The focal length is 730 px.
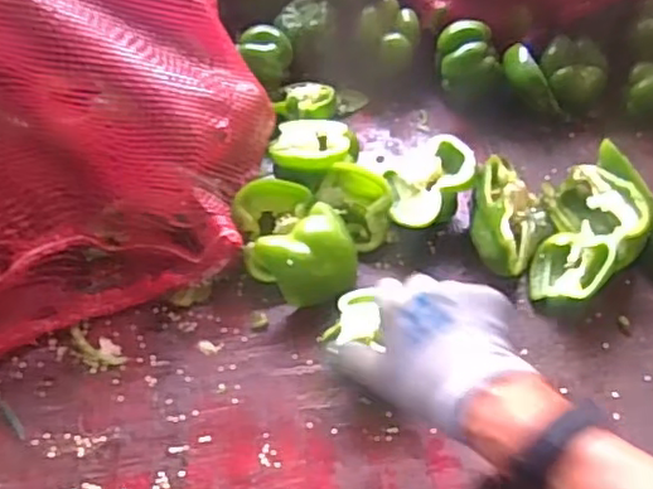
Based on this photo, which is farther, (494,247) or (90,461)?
(494,247)

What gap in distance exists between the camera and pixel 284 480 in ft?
1.77

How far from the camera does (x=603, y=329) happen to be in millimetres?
629

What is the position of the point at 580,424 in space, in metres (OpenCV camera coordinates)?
(0.139, 0.098, 0.384)

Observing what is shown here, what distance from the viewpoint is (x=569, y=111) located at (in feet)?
2.65

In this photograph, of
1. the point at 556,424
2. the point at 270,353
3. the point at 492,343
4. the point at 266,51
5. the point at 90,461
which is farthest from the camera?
the point at 266,51

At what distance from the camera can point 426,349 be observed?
0.43 m

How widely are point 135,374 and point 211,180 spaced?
17.6 centimetres

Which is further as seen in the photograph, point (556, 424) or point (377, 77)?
point (377, 77)

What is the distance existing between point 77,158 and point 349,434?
1.083 feet

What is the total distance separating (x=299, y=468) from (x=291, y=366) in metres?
0.09

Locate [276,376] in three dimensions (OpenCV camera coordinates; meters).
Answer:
(-0.041, 0.109, 0.597)

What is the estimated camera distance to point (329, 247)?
2.031ft

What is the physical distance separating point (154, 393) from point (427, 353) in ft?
0.84

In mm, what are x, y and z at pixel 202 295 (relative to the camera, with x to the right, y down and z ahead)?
(-109, 45, 644)

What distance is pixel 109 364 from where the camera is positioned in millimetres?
600

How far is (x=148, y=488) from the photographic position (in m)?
0.53

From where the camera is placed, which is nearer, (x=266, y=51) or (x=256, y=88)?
(x=256, y=88)

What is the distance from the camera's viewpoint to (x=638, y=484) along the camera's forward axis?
34.8 centimetres

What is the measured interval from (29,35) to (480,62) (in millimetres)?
441

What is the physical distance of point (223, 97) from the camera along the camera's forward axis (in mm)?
636

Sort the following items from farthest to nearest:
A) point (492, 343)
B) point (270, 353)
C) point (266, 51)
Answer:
point (266, 51) > point (270, 353) > point (492, 343)

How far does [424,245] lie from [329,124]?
15.3cm
